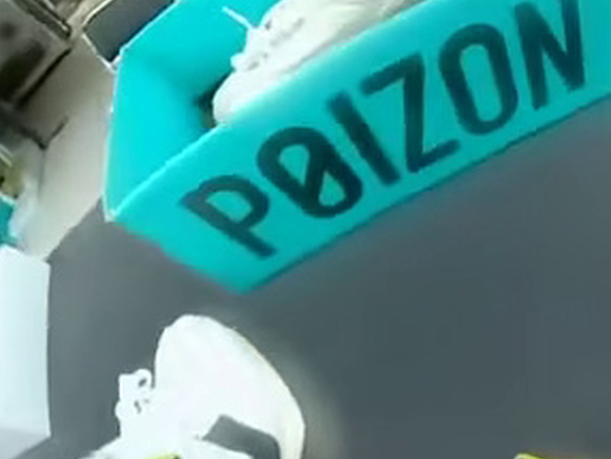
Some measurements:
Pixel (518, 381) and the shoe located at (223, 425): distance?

It's about 21 cm.

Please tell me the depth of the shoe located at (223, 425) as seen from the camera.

Around 29 cm.

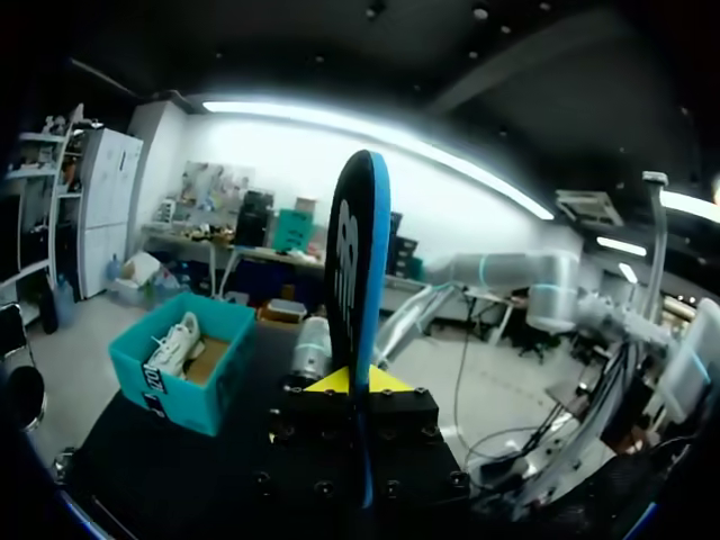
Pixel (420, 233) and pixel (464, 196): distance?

It's about 98 cm.

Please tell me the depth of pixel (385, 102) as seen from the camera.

Around 249 cm.

